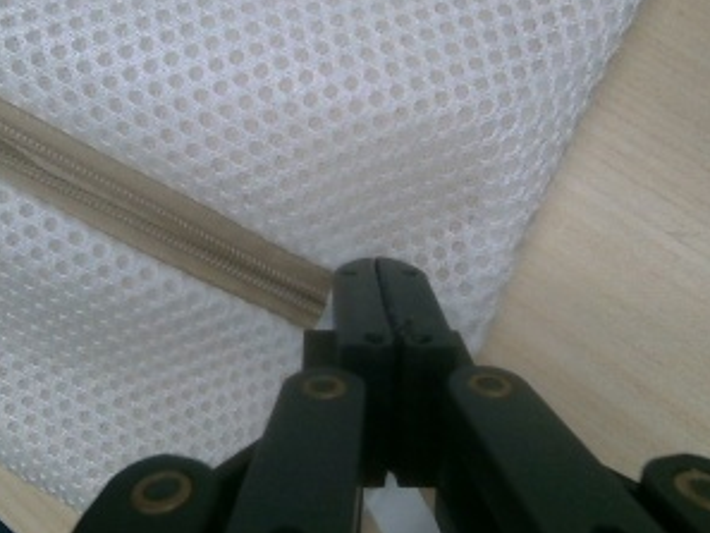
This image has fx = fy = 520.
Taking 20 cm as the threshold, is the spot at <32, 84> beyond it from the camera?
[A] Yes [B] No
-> [B] No
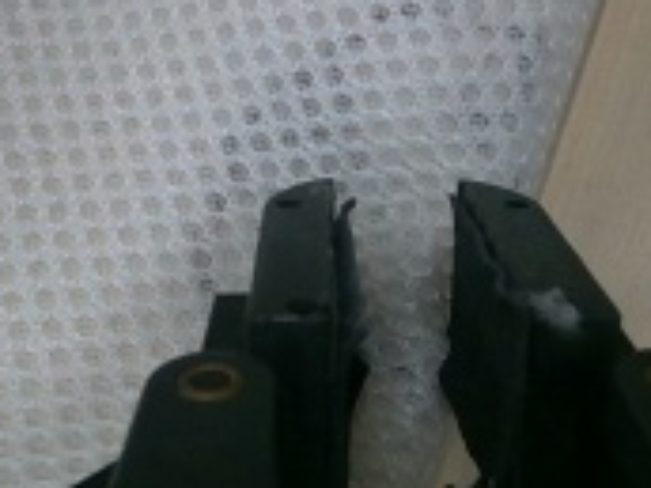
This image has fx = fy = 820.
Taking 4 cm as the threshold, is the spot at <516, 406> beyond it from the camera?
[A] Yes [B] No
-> [A] Yes
